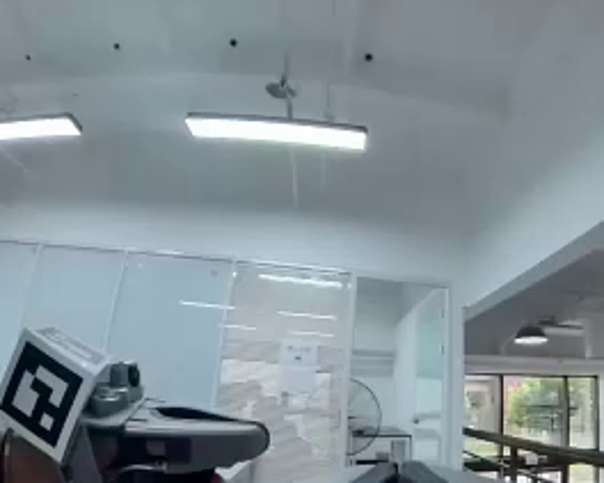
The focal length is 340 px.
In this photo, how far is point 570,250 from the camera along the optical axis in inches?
62.11

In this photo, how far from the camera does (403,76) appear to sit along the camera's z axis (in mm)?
2623

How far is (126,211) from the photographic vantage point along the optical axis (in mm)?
3594

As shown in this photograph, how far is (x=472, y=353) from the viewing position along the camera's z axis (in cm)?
484.9

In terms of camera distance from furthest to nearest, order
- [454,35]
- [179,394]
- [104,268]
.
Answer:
1. [104,268]
2. [179,394]
3. [454,35]

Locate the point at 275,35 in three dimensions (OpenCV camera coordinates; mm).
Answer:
(-261, -1567, 2594)

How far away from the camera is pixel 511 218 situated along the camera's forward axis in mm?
2284

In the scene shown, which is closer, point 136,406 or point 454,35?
point 136,406

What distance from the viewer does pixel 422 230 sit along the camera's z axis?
3.219 metres

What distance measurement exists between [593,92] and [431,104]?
1.431 m

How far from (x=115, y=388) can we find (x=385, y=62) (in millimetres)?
2862

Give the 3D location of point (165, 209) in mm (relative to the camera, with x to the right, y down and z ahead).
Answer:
(-1352, -331, 3550)

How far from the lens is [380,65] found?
2598 millimetres

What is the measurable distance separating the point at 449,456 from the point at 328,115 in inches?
122.00

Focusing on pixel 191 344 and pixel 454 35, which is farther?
pixel 191 344

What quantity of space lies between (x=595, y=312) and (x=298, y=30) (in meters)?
5.486

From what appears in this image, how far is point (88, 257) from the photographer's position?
3.428 meters

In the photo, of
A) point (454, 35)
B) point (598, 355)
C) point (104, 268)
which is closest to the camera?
point (454, 35)

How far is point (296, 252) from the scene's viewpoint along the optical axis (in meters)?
3.231

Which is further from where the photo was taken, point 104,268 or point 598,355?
point 598,355

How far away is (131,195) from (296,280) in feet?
6.487

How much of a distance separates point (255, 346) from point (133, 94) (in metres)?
2.625

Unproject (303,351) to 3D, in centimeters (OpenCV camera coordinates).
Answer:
(-1.5, 91.9, 286.5)
